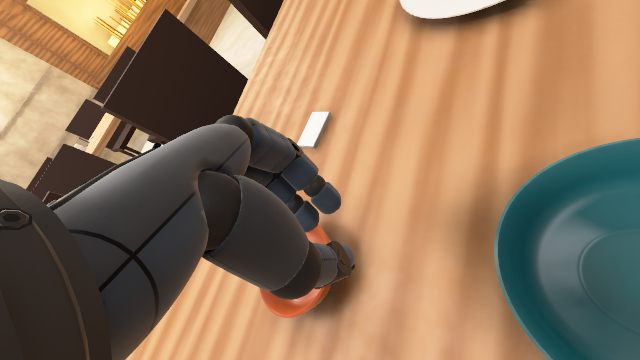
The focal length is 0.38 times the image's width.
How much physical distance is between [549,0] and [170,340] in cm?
64.0

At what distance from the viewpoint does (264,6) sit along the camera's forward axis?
1.222 m

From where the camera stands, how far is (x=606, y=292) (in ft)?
0.489

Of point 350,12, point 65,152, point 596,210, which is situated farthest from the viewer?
point 65,152

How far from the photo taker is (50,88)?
340.2cm

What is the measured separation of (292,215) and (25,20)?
5.282 metres

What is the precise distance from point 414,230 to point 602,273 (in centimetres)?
11.8

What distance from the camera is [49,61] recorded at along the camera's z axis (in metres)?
3.398

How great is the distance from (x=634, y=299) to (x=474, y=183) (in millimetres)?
110

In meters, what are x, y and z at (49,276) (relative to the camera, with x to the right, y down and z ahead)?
(-0.036, 0.013, 0.034)

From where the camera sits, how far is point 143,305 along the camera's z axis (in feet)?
0.157

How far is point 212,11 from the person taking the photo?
14.521 feet

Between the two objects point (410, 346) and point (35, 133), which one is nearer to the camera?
point (410, 346)

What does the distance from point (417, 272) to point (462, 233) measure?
50mm

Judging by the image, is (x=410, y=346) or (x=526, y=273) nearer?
(x=526, y=273)

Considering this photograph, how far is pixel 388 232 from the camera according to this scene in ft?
0.828

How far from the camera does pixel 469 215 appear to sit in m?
0.215

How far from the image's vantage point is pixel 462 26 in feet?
0.989

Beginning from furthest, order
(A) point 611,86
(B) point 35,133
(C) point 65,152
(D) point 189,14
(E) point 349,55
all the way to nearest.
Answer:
1. (D) point 189,14
2. (B) point 35,133
3. (C) point 65,152
4. (E) point 349,55
5. (A) point 611,86

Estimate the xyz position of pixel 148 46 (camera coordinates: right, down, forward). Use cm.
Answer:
(-58.3, -45.4, 86.8)

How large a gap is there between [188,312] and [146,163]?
0.426 m

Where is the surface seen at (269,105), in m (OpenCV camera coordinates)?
(-0.102, -0.150, 0.516)

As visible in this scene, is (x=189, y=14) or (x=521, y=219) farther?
(x=189, y=14)
